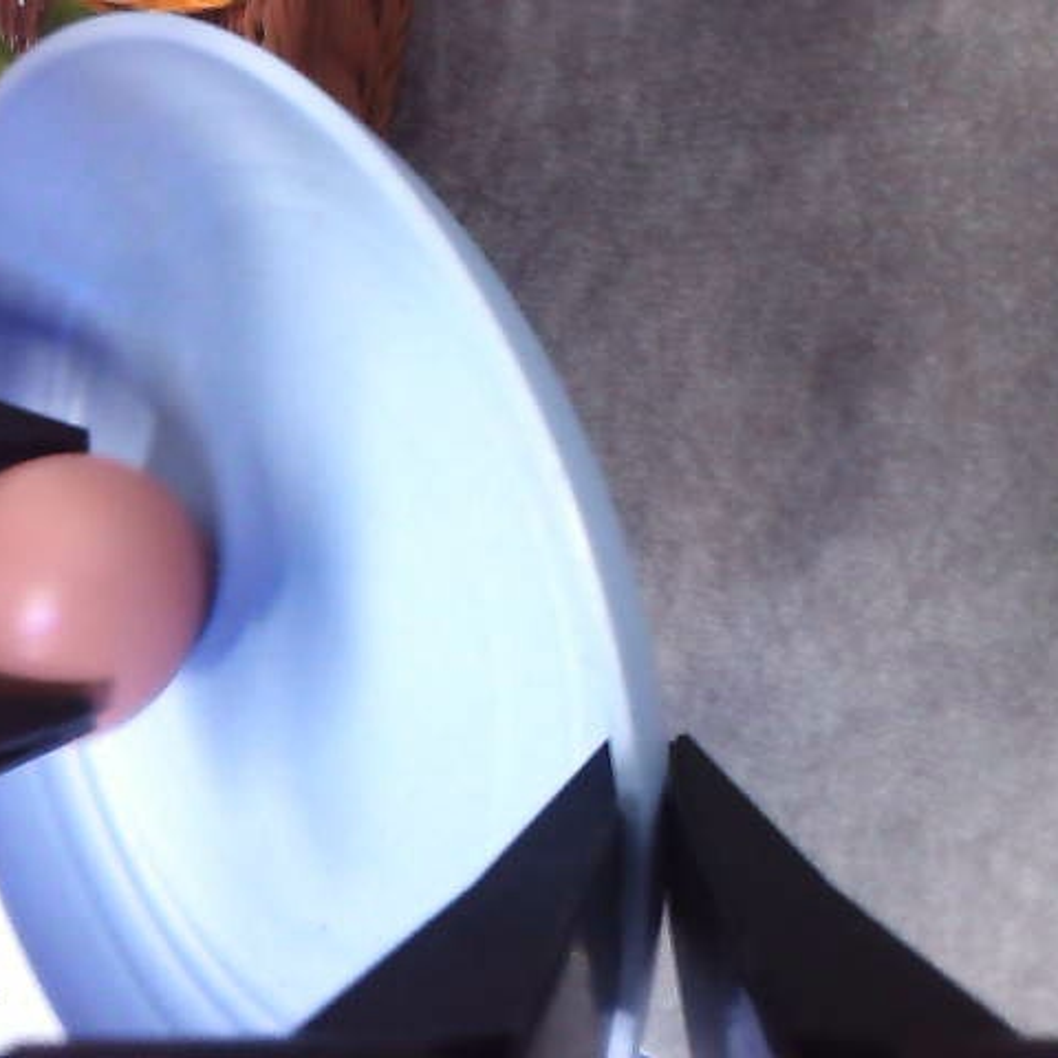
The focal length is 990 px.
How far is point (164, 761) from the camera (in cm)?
20.9
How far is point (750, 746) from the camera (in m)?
0.230
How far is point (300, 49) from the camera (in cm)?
24.3
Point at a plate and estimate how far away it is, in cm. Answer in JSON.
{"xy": [265, 320], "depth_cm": 16.1}
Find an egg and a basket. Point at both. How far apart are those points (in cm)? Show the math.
Egg: at (65, 574), depth ≈ 16.2 cm
Basket: at (344, 42), depth ≈ 26.8 cm
Gap across the image ≈ 13.8 cm
Depth gap = 26.8 - 16.2 = 10.6 cm
Total distance = √(gap across the image² + depth gap²) = √(13.8² + 10.6²) = 17.4 cm
